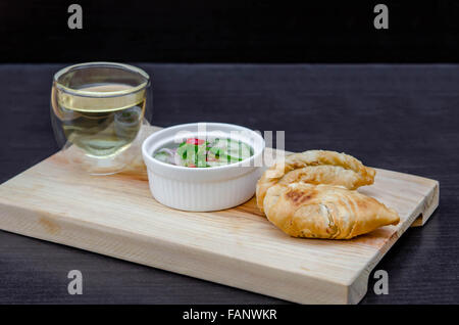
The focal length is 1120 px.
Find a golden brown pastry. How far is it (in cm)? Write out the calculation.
Pixel: (324, 211)
Endpoints: (264, 204), (399, 219)
Apparent size = √((399 - 264)² + (219 - 204)²) = 136 px
Physical size ≈ 9.9 cm
Depth = focal length × physical size / apparent size = 1120 × 9.9 / 136 = 81.5 cm
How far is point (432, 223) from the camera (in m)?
0.890
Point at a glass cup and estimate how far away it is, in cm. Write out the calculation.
Pixel: (100, 114)
Endpoints: (95, 174), (104, 62)
Apparent size = √((104 - 95)² + (174 - 62)²) = 112 px
Physical size ≈ 9.3 cm
Depth = focal length × physical size / apparent size = 1120 × 9.3 / 112 = 93.0 cm
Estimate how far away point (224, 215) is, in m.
0.866
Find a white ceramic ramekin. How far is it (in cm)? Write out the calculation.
Pixel: (203, 178)
Endpoints: (148, 173), (260, 169)
Apparent size = √((260 - 148)² + (173 - 169)²) = 112 px
Physical size ≈ 8.7 cm
Depth = focal length × physical size / apparent size = 1120 × 8.7 / 112 = 87.0 cm
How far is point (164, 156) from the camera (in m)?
0.900
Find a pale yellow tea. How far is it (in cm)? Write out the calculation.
Pixel: (99, 117)
Endpoints: (53, 117), (142, 118)
Apparent size = √((142 - 53)² + (118 - 117)²) = 89 px
Physical size ≈ 7.3 cm
Depth = focal length × physical size / apparent size = 1120 × 7.3 / 89 = 91.9 cm
